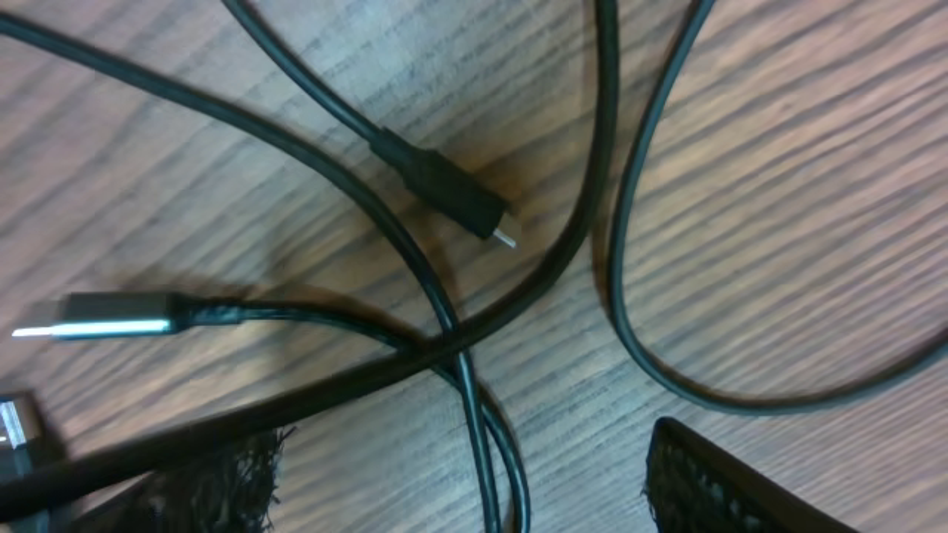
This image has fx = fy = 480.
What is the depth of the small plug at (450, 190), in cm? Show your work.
Actual size ≈ 4.3 cm
Opposite edges: (376, 138), (519, 238)
Size in the image = √((519 - 376)² + (238 - 138)²) = 174 px
Distance = focal length · actual size / size in the image = 480 · 4.3 / 174 = 11.9 cm
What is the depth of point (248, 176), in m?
0.117
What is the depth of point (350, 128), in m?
0.114
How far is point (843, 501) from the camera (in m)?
0.155
